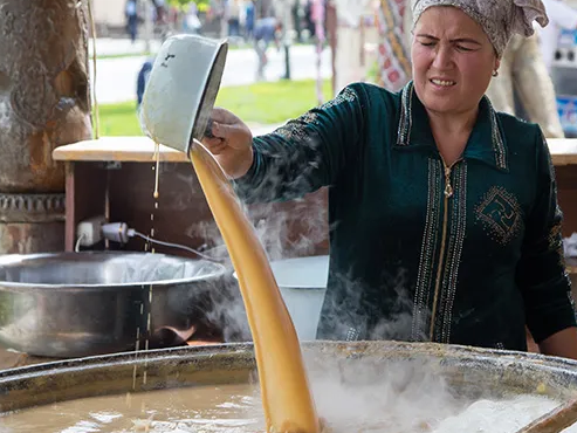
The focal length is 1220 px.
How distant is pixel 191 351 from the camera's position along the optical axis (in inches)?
90.8

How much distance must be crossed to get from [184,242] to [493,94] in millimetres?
3535

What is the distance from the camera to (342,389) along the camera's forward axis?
230 cm

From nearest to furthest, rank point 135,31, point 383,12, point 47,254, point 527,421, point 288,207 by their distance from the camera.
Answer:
point 527,421 < point 47,254 < point 288,207 < point 383,12 < point 135,31

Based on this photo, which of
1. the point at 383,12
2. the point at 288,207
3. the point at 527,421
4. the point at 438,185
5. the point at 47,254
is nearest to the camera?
the point at 527,421

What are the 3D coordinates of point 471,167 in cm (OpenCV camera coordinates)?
(39, -10, 259)

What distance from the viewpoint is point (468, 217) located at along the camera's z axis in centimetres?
256

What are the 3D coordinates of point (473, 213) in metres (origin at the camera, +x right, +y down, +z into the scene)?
(0.39, -0.01, 2.57)

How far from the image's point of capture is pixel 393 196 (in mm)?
2589

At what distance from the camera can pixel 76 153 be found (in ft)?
13.9

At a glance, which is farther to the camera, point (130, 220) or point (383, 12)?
point (383, 12)

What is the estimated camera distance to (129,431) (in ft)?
6.78

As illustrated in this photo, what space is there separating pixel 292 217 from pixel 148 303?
1.34 m

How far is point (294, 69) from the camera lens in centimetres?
2963

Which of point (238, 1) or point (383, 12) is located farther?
point (238, 1)

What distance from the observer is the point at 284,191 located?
2.48 metres

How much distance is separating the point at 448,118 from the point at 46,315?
124 cm

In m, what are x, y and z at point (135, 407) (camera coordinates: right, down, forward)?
(-0.28, 0.34, 2.20)

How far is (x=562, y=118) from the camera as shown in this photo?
35.6 ft

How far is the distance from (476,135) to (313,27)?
129 ft

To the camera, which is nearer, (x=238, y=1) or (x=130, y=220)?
(x=130, y=220)

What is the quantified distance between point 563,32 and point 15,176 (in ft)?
25.6

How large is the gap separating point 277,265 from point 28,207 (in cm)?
101
